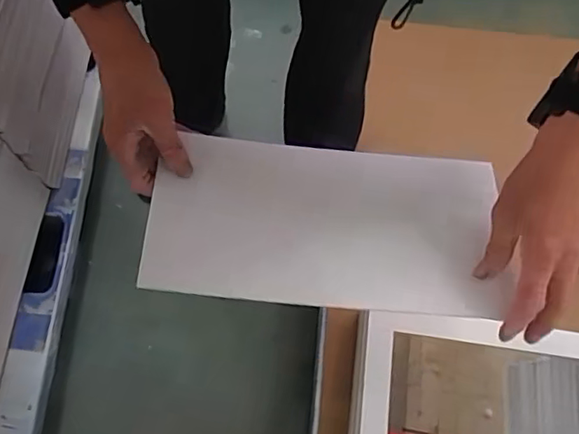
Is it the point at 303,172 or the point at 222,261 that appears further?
the point at 303,172

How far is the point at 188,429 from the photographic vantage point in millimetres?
1043

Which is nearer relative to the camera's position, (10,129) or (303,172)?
(303,172)

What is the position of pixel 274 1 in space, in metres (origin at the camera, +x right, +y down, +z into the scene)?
(-0.039, -0.563, 1.414)

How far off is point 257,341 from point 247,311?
0.216 ft

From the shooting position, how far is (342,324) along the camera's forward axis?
3.143 feet

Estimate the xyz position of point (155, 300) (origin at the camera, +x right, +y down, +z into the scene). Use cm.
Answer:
(-27.7, 17.3, 110.9)

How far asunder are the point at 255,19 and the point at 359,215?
98.0 cm

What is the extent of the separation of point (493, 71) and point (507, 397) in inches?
28.68

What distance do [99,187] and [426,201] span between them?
83.4 cm

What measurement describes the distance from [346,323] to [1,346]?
59.9cm

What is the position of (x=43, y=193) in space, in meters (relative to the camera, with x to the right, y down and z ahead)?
(-0.468, -0.045, 1.004)

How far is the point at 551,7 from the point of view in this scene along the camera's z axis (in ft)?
4.87

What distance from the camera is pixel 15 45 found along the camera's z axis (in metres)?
0.82

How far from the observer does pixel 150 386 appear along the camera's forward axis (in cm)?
105.5

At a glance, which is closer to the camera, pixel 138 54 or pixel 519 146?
pixel 138 54

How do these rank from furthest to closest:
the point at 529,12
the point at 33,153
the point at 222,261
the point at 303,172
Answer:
the point at 529,12, the point at 33,153, the point at 303,172, the point at 222,261

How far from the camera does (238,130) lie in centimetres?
135.8

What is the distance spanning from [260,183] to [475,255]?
0.23 m

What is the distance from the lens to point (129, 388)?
1.05m

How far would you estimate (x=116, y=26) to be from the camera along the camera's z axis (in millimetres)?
460

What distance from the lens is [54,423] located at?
1034 millimetres

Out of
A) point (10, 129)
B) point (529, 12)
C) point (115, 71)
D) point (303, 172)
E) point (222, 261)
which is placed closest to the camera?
point (115, 71)
